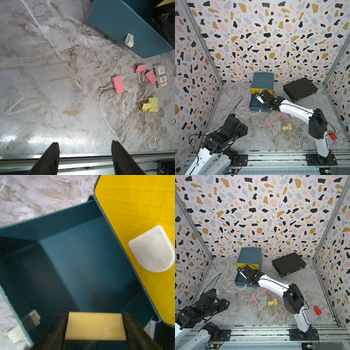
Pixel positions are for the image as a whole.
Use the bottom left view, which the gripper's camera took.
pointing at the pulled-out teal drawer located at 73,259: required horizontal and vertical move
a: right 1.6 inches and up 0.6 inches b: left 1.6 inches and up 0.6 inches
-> b: left 1.6 inches and up 0.6 inches
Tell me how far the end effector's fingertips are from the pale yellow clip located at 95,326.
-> 0.7 inches
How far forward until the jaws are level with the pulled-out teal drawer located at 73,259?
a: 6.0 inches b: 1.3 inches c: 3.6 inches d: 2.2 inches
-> c: 3.6 inches
